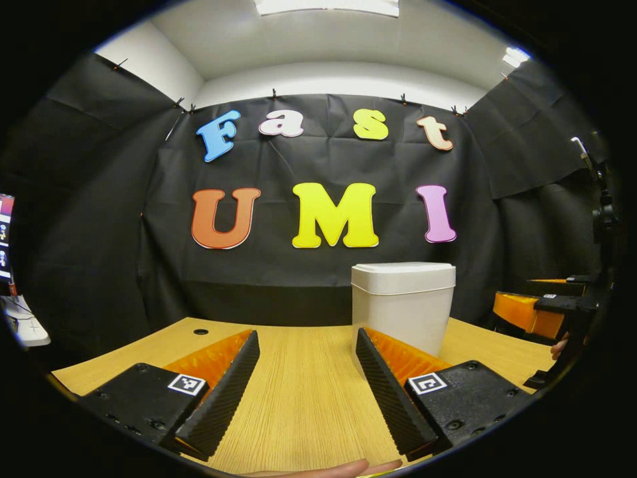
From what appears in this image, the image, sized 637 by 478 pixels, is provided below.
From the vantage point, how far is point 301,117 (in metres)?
0.900

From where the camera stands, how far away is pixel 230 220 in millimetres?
781

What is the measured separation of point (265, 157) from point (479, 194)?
1012mm

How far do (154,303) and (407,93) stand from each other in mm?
1883

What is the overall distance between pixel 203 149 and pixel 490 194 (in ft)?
4.588

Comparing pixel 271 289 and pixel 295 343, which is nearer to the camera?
pixel 295 343

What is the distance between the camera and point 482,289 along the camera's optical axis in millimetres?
709

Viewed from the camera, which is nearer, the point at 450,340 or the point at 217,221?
the point at 450,340

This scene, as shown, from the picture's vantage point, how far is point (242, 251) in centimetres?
76.2

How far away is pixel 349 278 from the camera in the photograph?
776mm

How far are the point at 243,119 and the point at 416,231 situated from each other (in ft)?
3.346

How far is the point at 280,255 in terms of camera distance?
2.553 feet

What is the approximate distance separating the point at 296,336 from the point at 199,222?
610 mm

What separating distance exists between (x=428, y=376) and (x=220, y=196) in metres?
0.897

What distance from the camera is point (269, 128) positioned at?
0.873 meters

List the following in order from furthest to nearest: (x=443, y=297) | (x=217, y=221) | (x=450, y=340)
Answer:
1. (x=217, y=221)
2. (x=450, y=340)
3. (x=443, y=297)

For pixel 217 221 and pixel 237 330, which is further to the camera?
pixel 217 221

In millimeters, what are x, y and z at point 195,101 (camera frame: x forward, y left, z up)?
(859, 736, 964)

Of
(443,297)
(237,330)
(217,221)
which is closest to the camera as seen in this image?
(443,297)

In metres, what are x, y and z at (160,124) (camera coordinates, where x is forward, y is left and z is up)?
(0.682, 0.776, 0.660)

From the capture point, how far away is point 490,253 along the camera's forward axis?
0.717m

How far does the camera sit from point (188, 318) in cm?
66.0

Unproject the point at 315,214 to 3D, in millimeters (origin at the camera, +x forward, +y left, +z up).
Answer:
(825, 11, 111)
